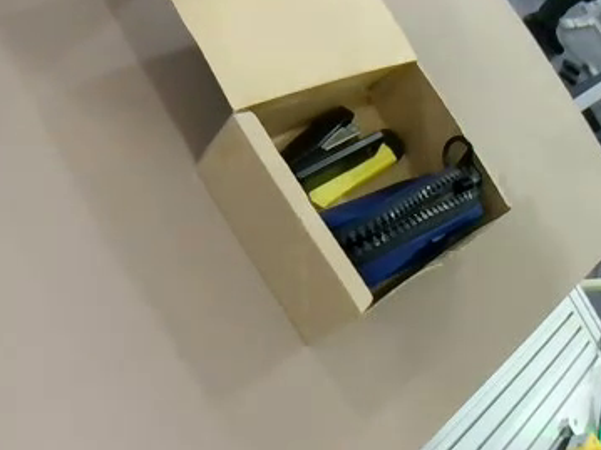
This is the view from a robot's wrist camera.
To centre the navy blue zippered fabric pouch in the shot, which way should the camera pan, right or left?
right
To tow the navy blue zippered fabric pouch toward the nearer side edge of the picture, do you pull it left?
no
